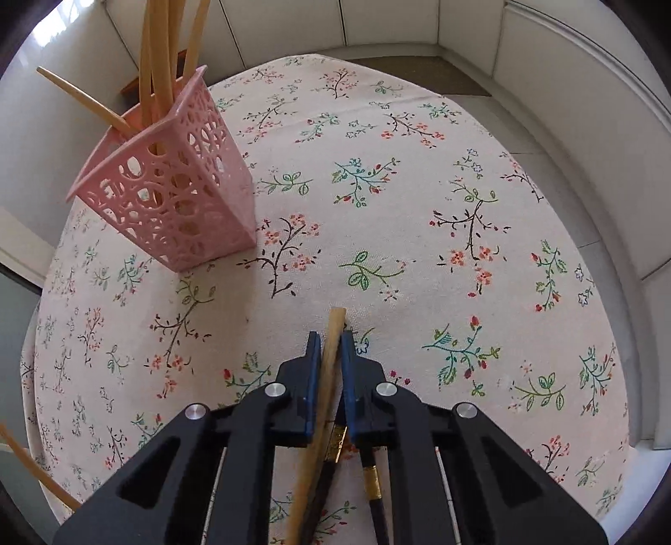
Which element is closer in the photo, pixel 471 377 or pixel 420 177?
pixel 471 377

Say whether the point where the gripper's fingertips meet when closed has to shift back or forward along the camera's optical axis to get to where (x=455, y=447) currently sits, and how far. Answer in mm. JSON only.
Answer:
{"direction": "back", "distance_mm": 71}

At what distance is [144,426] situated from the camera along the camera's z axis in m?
0.121

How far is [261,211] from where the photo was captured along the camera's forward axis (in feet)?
0.561

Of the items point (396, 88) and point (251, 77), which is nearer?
point (396, 88)

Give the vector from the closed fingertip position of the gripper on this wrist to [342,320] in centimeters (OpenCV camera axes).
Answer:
(0.5, -1.5, 0.2)

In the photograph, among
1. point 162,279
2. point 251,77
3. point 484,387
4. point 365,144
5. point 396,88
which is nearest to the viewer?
point 484,387

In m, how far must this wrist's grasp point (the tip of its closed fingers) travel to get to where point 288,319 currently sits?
0.029

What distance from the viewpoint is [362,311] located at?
0.134m

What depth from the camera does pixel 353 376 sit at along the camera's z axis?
0.295 feet

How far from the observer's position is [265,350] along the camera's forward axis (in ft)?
0.436

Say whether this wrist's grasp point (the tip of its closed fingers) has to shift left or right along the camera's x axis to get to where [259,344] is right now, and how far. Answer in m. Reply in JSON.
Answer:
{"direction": "left", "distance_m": 0.040}

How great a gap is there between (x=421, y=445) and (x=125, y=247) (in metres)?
0.262

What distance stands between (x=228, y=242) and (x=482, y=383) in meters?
0.166

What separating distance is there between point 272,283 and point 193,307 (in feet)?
0.188

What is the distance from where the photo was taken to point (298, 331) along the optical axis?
0.442 feet

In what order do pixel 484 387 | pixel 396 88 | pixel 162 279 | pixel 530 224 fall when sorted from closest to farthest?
pixel 484 387, pixel 530 224, pixel 162 279, pixel 396 88

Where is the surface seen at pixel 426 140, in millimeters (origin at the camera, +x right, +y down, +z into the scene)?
(78, -112, 179)

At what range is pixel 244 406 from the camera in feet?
0.230

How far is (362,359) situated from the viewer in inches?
3.96

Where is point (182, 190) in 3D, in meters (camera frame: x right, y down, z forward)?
(-0.070, -0.041, 0.103)

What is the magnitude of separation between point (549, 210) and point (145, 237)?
0.277 metres

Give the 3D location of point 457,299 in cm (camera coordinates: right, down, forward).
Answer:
(6.9, 1.2, 12.9)

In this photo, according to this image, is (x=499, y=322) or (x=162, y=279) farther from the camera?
(x=162, y=279)

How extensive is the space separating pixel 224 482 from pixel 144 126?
0.581ft

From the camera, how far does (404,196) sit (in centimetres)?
15.9

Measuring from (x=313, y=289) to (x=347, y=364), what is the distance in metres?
0.056
